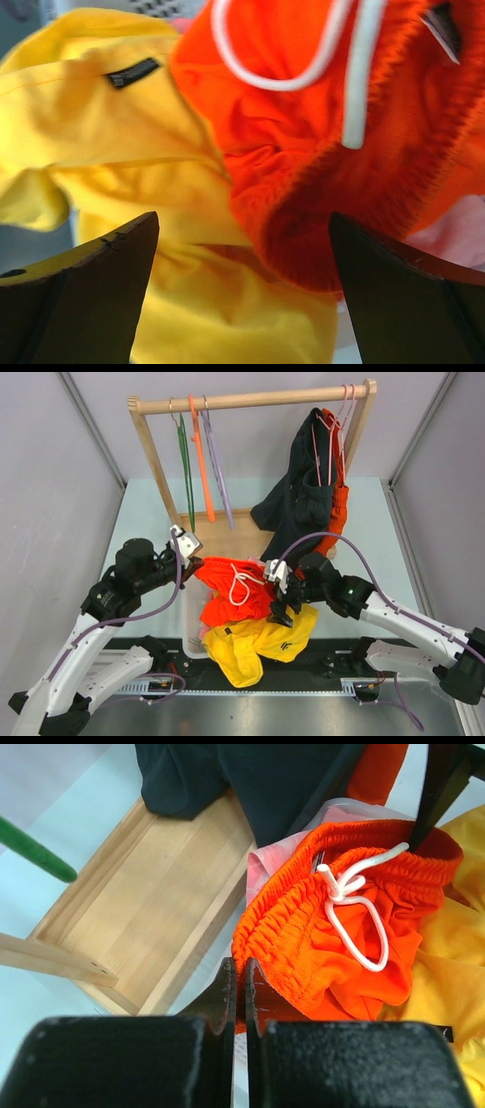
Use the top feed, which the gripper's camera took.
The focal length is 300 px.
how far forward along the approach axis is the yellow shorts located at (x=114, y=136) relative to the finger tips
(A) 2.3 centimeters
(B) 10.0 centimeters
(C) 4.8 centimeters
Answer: C
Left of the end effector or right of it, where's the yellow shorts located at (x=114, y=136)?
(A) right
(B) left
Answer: B
